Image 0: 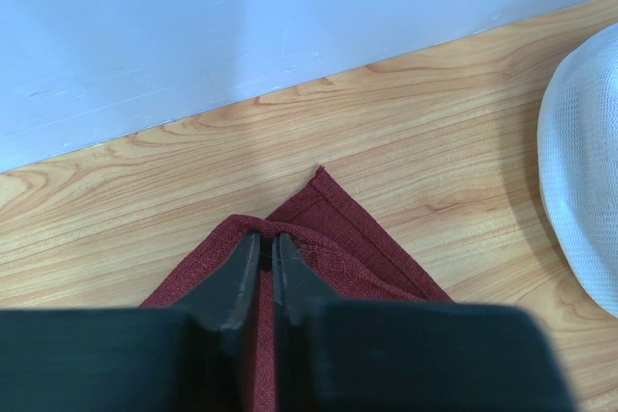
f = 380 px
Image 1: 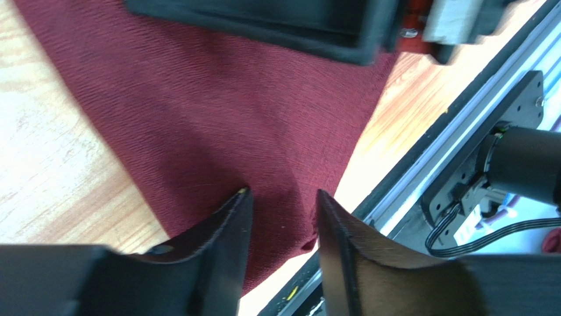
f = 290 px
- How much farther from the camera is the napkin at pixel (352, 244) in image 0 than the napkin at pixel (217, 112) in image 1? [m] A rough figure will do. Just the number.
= 0.06
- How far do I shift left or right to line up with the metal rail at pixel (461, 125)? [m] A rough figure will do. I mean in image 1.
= right 0.16
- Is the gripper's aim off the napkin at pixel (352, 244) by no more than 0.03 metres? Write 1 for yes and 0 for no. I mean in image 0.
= 0
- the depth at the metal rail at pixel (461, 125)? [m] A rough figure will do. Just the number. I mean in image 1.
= 0.26
